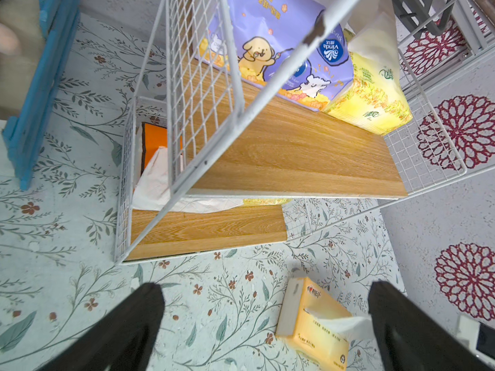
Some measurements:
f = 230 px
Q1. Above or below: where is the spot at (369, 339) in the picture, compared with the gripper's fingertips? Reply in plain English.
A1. In the picture, the spot at (369, 339) is below the gripper's fingertips.

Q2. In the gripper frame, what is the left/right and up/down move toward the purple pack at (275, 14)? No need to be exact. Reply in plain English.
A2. The sideways and vertical offset from the gripper's axis to the purple pack at (275, 14) is 3 millimetres right and 103 millimetres up.

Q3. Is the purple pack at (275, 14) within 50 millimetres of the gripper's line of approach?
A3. no

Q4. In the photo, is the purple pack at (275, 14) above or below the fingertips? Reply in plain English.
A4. The purple pack at (275, 14) appears above the fingertips in the photo.

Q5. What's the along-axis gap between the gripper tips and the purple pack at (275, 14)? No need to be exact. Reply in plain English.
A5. In the pointing direction, the distance still to close between the jaws and the purple pack at (275, 14) is 126 millimetres.

